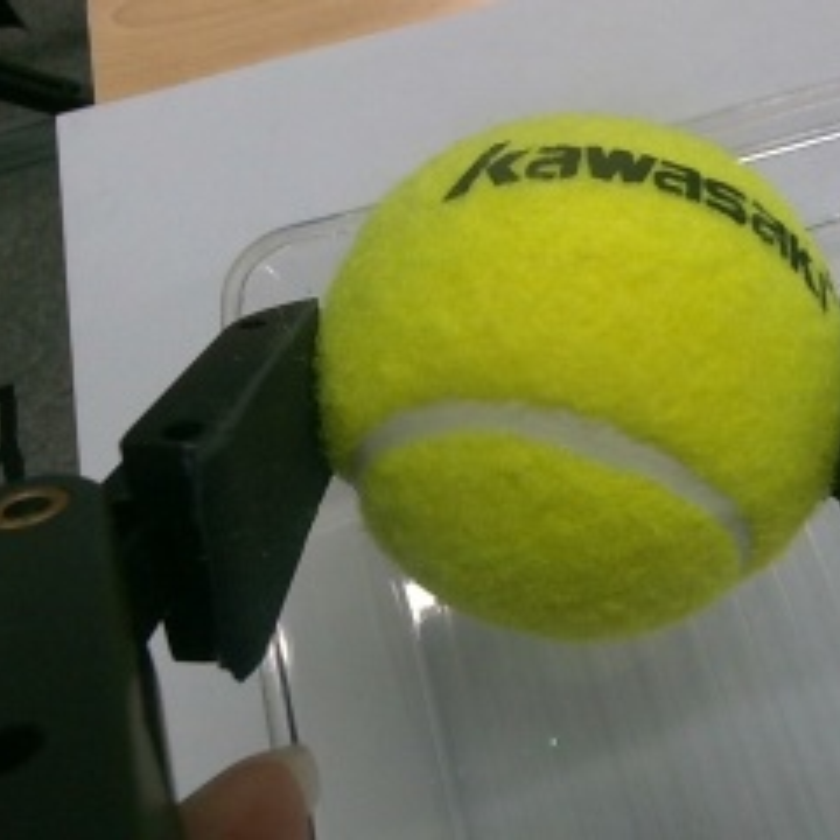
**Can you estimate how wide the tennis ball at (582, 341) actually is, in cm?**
~7 centimeters

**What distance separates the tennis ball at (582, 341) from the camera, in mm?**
~81 millimeters

